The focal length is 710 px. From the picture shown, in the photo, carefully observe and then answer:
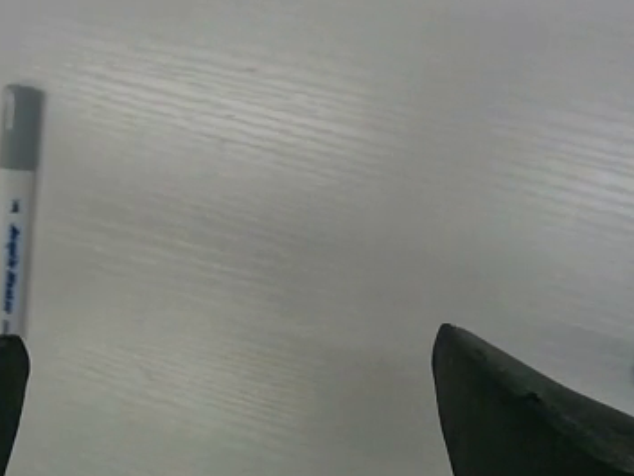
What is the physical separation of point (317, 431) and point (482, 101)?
4.76 inches

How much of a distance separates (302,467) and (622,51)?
0.167 m

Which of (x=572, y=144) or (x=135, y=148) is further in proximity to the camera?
(x=135, y=148)

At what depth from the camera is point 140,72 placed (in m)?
0.242

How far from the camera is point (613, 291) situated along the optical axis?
0.224 m

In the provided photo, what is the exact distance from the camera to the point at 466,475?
0.429ft

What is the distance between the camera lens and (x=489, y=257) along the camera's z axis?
230mm

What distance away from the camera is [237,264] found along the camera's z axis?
0.793 feet

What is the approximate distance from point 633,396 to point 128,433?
16.9 centimetres

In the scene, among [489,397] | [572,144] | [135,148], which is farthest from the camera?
[135,148]

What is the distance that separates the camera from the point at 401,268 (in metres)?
0.234

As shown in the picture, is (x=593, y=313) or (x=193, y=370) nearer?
(x=593, y=313)

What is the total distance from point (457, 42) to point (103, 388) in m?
0.169

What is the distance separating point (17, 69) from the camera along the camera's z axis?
249 millimetres

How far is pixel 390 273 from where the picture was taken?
235 millimetres

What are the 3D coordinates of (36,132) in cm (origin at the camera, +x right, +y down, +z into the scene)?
(-10.1, -3.8, 24.9)

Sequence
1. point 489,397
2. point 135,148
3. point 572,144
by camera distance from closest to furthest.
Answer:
point 489,397, point 572,144, point 135,148

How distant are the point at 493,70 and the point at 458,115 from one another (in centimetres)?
1.7

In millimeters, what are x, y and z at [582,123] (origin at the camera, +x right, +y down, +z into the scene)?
(80, -35, 223)

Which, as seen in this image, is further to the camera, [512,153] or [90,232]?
[90,232]

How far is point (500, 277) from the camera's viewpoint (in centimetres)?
23.0

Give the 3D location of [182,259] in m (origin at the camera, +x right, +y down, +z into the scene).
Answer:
(-0.047, 0.008, 0.244)

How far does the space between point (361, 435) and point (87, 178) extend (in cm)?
13.1
